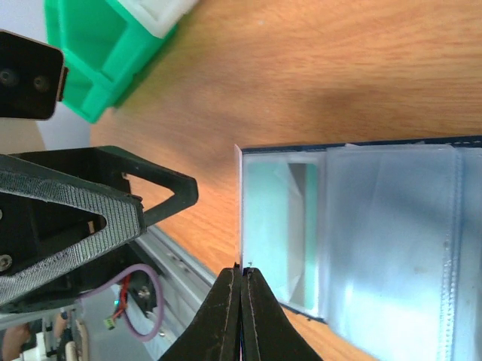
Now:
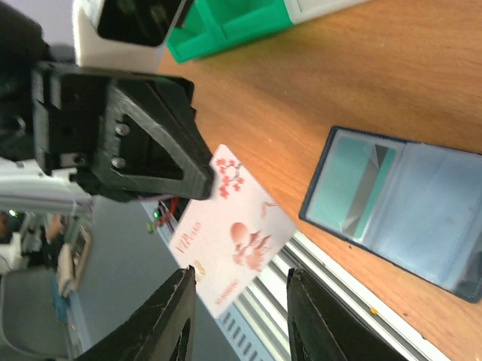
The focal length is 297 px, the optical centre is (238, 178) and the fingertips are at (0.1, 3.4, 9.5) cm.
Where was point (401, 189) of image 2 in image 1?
[338, 223]
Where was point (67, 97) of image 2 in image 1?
out of view
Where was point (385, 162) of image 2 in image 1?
[309, 186]
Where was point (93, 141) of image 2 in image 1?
out of view
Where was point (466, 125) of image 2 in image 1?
[398, 97]
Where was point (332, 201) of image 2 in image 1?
[266, 257]
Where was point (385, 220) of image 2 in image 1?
[334, 277]
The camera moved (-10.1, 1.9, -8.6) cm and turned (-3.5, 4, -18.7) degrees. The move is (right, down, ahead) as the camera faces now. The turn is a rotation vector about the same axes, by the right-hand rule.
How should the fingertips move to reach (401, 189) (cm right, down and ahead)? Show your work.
Match in image 1: (338, 223)
Lens distortion: small
With the camera's turn undone = (338, 223) rotated by (3.5, -4, 18.7) degrees = (299, 230)
Shift in x = 299 - 401 = -102 px
Pixels from centre = 299 - 238 = 61 px
Depth = (focal length * move right - pixels from centre * move ahead) / shift = (297 * (-10.1) - 61 * (-8.6)) / (-102) = (-2999.7 - (-524.6)) / (-102) = -2475.1 / (-102) = 24.3 cm
Right of the camera = (x - centre x) * depth / focal length = (401 - 238) * 24.3 / 297 = 13.3 cm
Down from the camera = (y - centre y) * depth / focal length = (189 - 178) * 24.3 / 297 = 0.9 cm
Offset = (right, down, depth) - fingertips = (13.3, 0.9, 24.3) - (0.1, 3.4, 9.5) = (13.2, -2.5, 14.8) cm
Between the fingers? no
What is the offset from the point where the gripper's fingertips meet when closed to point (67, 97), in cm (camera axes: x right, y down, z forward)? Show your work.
Match in image 1: out of view, so can't triangulate
Estimated depth ≈ 15.2 cm
Right of the camera ≈ -8.9 cm
Down from the camera ≈ -4.2 cm
Offset = (right, down, depth) - fingertips = (-8.9, -4.2, 15.2) - (0.1, 3.4, 9.5) = (-9.0, -7.6, 5.7) cm
Between the fingers? no
